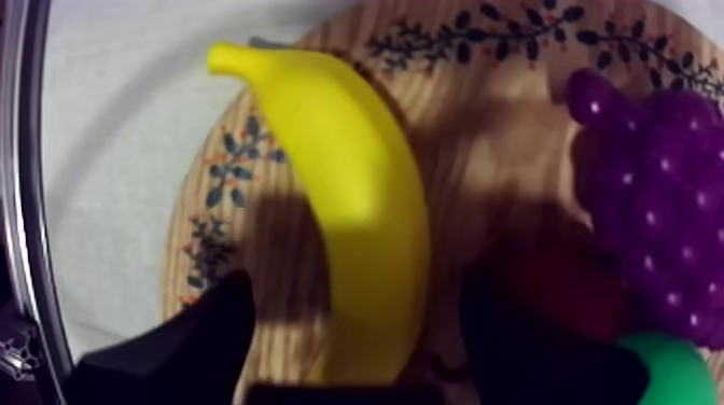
From the camera's viewpoint, the closer of point 393,55 and point 659,218 is point 659,218.
The distance from the camera to the banana at 356,205 comes out to one hundred fourteen millimetres.
Point 433,56 lies at roughly one hundred thirty-four millimetres from the camera.
Point 296,180 lies at roughly one hundred forty-seven millimetres from the camera.
In camera coordinates, point 163,57 has a depth of one hundred fifty-three millimetres.
Point 393,55 lies at a distance from the banana at 356,205 of about fifty-six millimetres.
distance from point 455,339 to point 309,213 is roughly seventy-three millimetres
